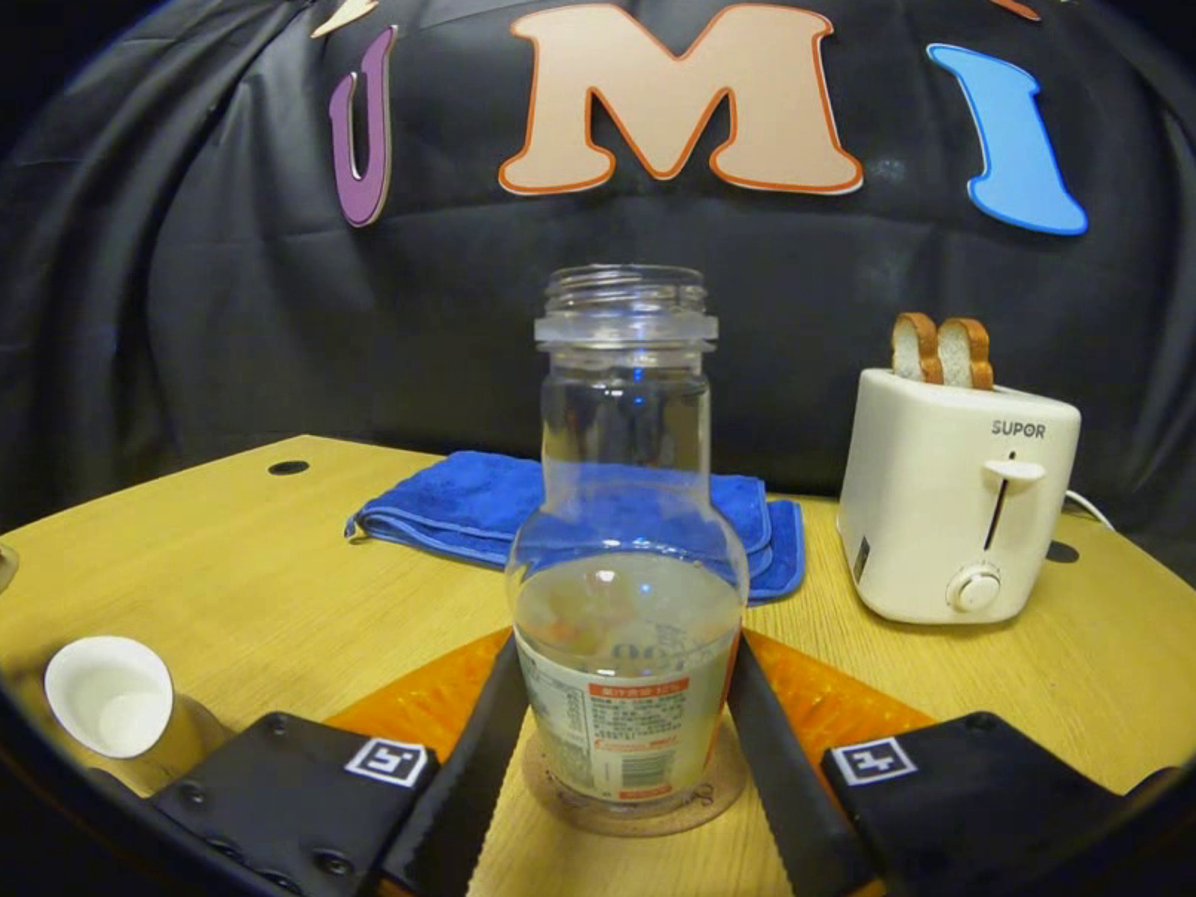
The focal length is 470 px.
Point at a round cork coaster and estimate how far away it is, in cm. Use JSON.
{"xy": [729, 770], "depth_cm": 14.5}
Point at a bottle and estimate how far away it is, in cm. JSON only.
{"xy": [629, 572], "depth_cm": 9.6}
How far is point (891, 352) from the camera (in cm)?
41.1
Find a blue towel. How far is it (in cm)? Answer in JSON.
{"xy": [459, 510], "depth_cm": 37.4}
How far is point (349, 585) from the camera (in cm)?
27.5
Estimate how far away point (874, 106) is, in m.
0.33
